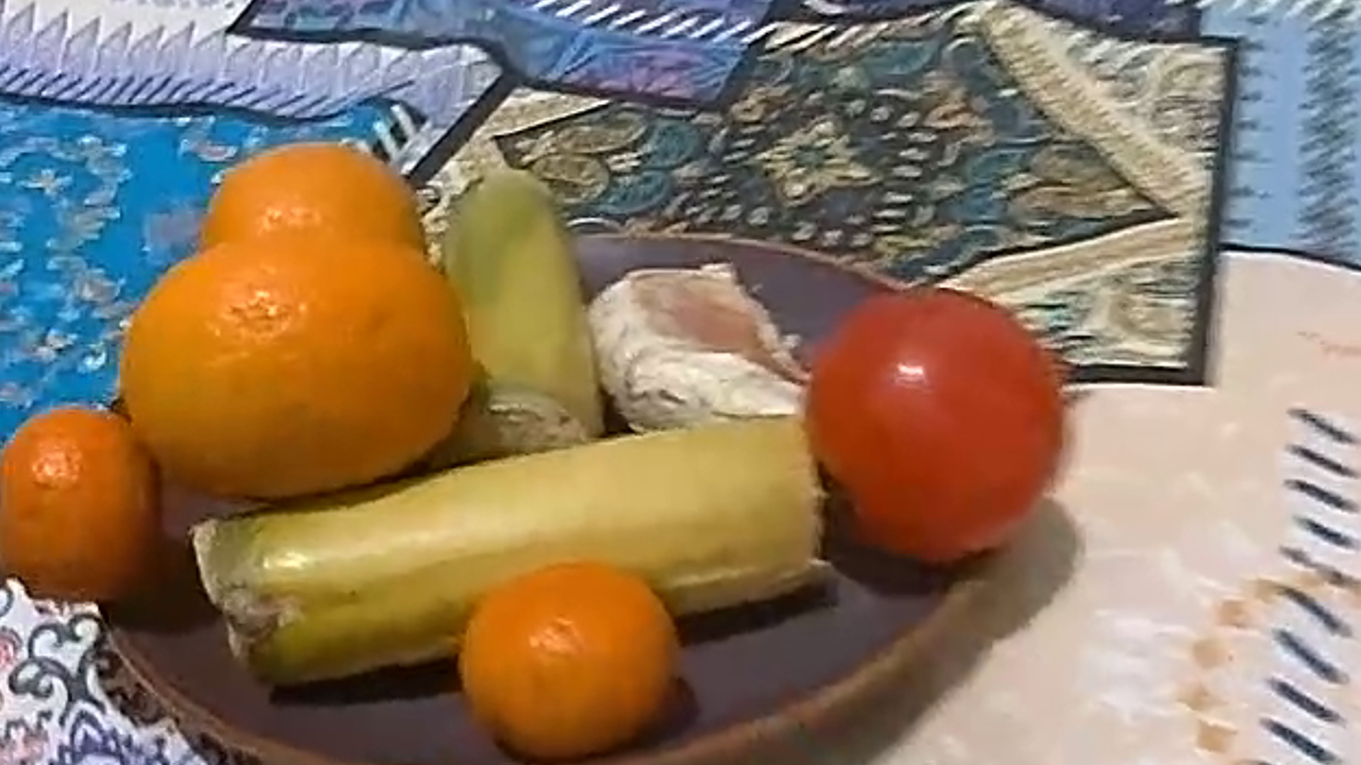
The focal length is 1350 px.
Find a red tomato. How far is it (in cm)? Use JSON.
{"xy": [936, 397], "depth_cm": 22.1}
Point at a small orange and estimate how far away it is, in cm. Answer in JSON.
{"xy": [561, 652], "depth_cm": 20.5}
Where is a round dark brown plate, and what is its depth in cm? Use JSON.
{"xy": [768, 672], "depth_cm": 23.4}
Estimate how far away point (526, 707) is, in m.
0.205
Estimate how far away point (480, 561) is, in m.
0.227
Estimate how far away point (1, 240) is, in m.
0.388
